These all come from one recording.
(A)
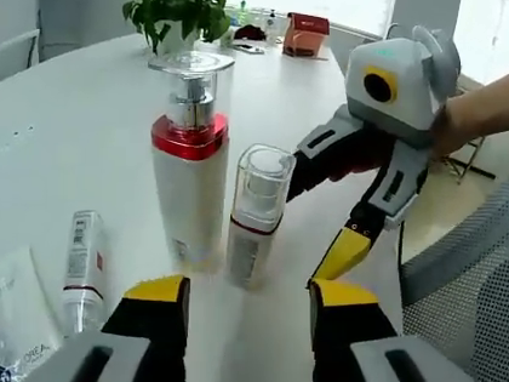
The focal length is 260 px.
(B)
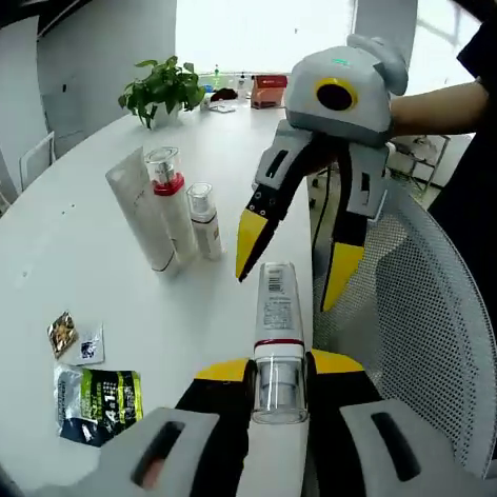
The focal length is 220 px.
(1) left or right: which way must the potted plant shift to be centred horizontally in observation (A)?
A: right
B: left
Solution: A
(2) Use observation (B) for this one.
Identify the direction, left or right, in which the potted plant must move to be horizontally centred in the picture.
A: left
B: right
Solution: B
